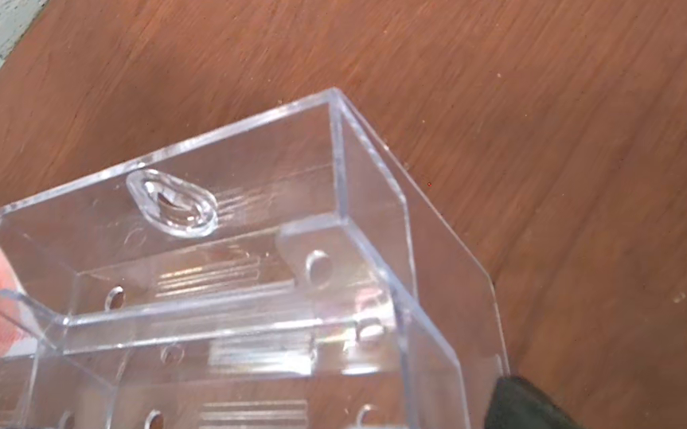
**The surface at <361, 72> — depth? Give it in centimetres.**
22.6

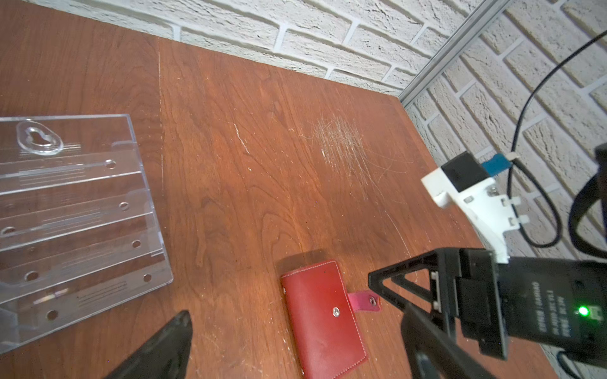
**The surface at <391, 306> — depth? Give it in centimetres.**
30.0

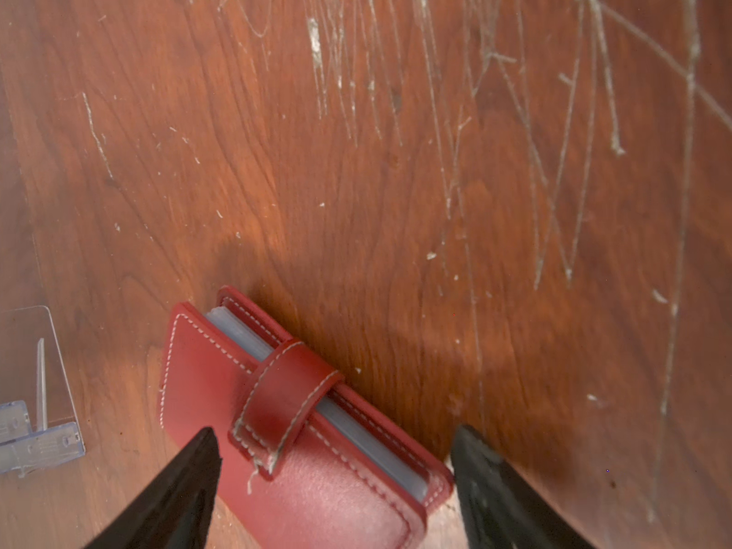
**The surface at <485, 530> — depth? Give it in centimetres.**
8.5

